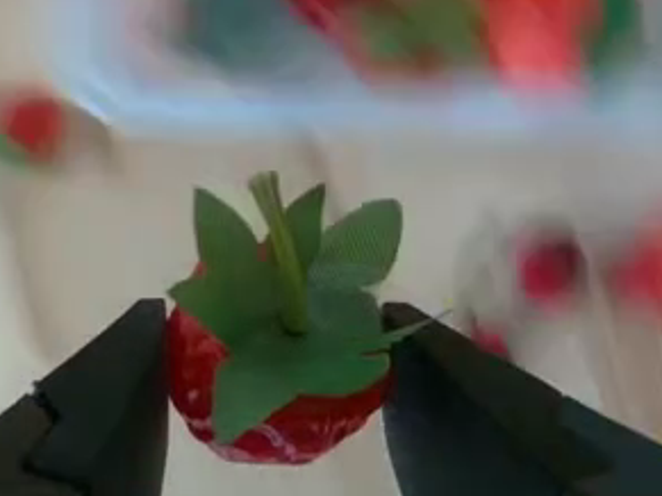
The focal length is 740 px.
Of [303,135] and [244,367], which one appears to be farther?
[303,135]

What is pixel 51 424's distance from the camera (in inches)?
2.58

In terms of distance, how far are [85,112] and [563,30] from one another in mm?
155

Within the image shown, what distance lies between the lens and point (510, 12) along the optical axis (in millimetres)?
200

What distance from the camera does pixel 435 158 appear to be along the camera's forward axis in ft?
0.794

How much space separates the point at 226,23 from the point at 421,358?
153mm

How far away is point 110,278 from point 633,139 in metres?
0.173

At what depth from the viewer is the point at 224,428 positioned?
8.5 centimetres

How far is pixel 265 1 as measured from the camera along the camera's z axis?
0.213 metres

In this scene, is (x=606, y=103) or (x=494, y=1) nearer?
(x=494, y=1)

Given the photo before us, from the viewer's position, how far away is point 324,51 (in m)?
0.244

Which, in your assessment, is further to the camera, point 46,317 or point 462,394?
point 46,317

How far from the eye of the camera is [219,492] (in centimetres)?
25.2

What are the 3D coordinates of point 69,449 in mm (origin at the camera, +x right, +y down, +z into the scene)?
(-23, 17, 62)

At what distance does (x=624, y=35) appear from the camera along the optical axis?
0.659ft

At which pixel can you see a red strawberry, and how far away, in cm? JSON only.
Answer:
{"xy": [280, 385], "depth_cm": 9.0}

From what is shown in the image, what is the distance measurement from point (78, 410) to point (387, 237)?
0.054 m

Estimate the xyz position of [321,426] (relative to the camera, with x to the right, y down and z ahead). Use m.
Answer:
(-0.002, 0.023, 0.096)
